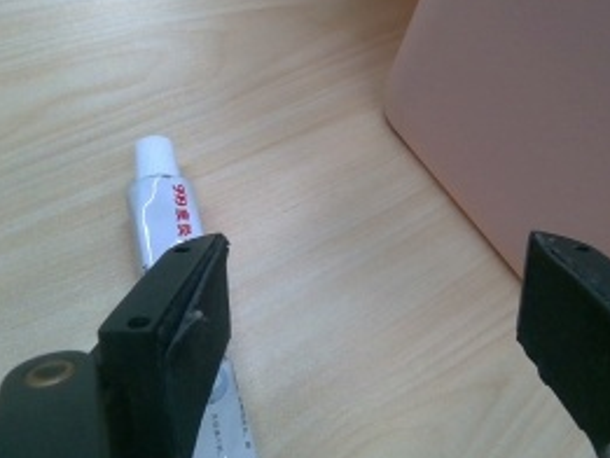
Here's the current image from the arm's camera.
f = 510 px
Looking at this photo, what's the depth of the white tube @ (171, 218)?

~160 millimetres

Taking depth into account, what's the distance between point (426, 52) and point (195, 307)?

~142 millimetres

For this photo, is point (195, 307) or point (29, 297) closer to the camera?

Point (195, 307)

the camera and point (426, 52) more than 240 millimetres apart?

No

is point (17, 185) closer than 87 millimetres to the camera

No

